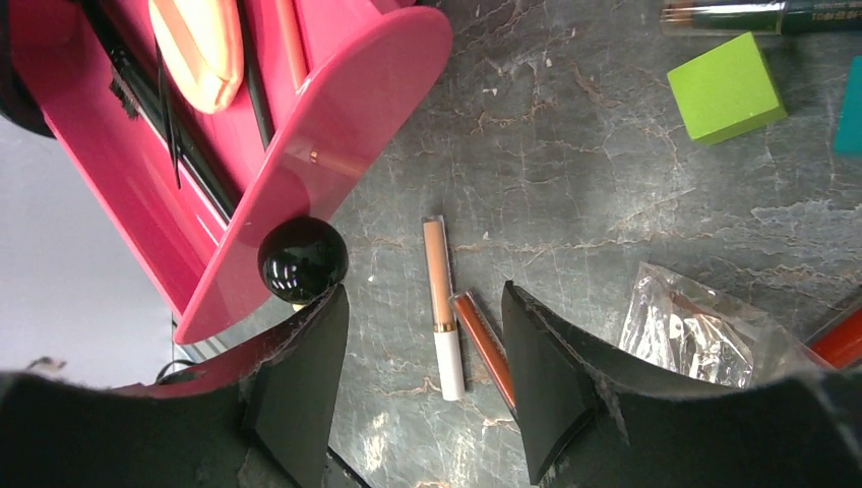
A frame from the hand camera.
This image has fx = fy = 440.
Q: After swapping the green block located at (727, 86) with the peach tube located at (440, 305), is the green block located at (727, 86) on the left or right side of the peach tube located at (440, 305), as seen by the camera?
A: Left.
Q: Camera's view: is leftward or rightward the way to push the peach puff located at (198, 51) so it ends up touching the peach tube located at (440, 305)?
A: Rightward.
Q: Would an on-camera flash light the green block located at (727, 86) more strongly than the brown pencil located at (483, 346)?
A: Yes.
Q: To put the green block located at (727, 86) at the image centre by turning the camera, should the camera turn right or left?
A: Right.
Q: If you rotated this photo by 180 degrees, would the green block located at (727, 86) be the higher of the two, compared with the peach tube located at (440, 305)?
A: No.
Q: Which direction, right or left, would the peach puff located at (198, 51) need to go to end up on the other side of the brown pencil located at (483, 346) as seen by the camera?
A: Right.
